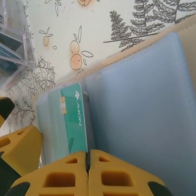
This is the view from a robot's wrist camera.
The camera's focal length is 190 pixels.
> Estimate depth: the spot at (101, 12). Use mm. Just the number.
103
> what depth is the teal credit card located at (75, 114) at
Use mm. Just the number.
106
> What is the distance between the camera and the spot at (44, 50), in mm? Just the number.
154
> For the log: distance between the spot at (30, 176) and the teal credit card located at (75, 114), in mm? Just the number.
45
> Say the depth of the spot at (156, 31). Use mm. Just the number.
82
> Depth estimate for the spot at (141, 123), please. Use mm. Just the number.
85
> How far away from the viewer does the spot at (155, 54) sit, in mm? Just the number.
77
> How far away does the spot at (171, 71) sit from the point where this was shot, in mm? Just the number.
72
